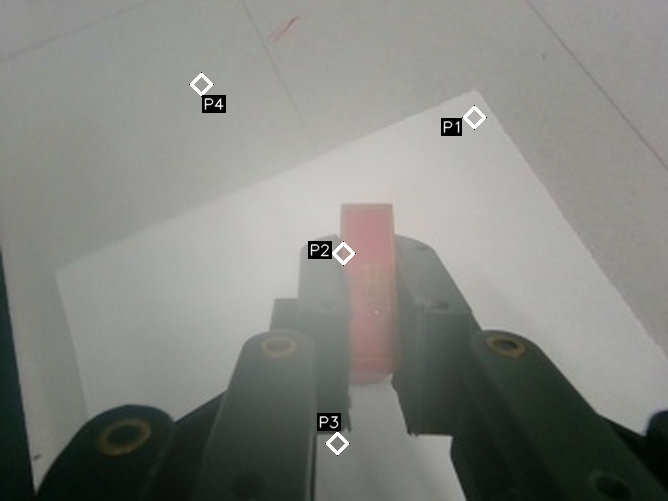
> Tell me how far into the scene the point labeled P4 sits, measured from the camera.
16.1 cm
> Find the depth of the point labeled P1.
14.7 cm
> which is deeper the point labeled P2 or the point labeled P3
the point labeled P3
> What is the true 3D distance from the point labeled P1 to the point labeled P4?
9.5 cm
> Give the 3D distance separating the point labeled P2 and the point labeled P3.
5.4 cm
